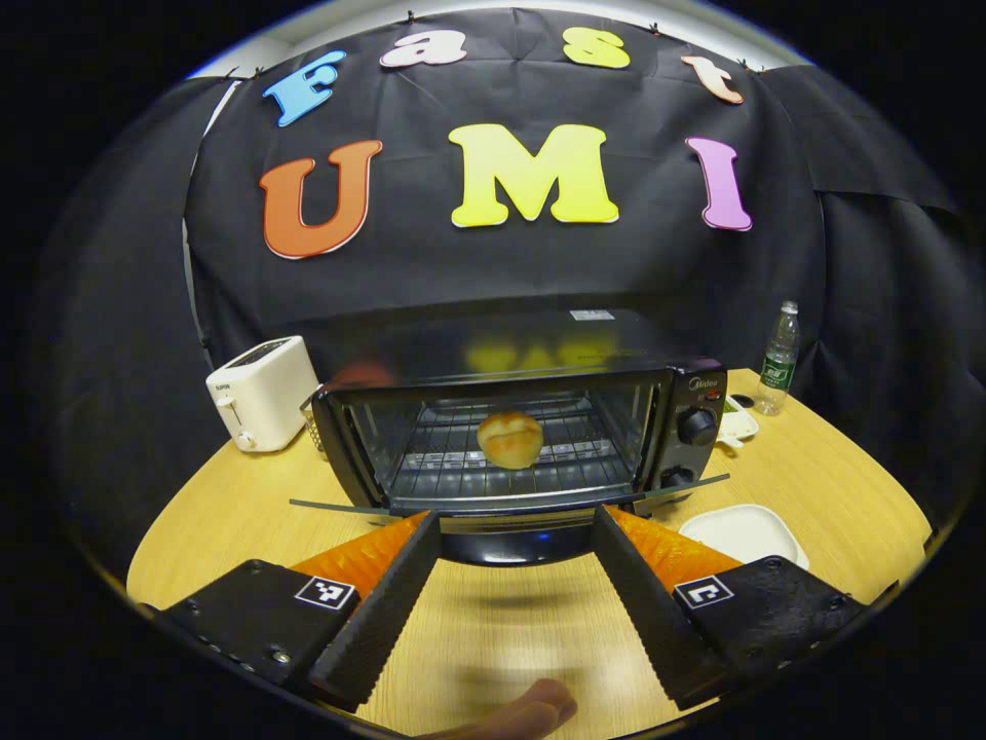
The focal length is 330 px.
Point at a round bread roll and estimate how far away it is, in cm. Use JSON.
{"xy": [508, 435], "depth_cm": 31.6}
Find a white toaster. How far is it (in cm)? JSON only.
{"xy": [262, 386], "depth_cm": 37.5}
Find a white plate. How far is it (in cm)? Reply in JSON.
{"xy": [742, 530], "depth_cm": 25.1}
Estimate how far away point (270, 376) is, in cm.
39.9
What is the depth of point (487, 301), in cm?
58.2
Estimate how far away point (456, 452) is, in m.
0.367
